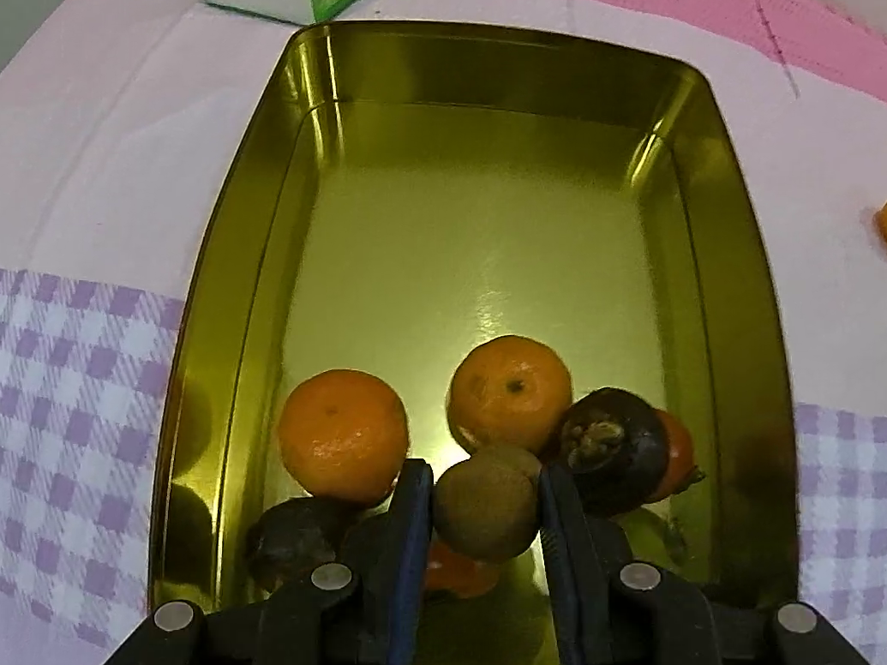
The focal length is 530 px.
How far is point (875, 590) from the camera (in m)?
0.16
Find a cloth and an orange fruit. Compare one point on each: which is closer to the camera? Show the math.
Cloth: at (40, 337), depth ≈ 16.5 cm
Orange fruit: at (344, 426), depth ≈ 13.9 cm
Depths: 13.9 < 16.5
Answer: orange fruit
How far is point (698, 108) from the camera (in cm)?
19.3
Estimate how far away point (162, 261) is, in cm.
18.3
